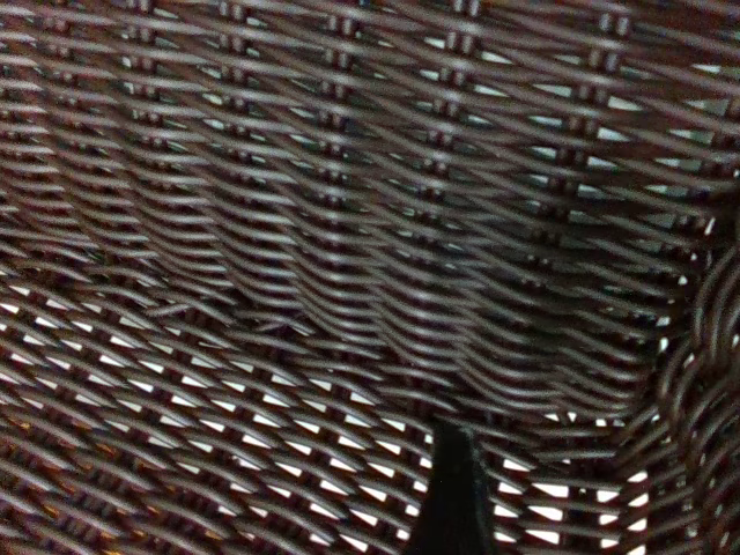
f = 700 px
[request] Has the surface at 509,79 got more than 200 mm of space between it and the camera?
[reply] No
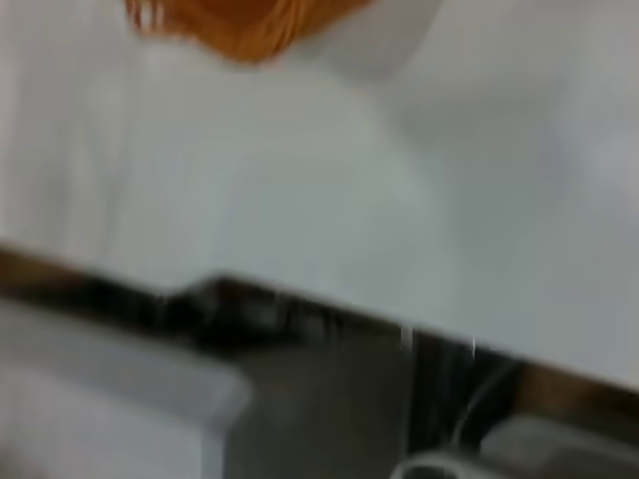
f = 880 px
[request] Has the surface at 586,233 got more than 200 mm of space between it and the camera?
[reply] Yes
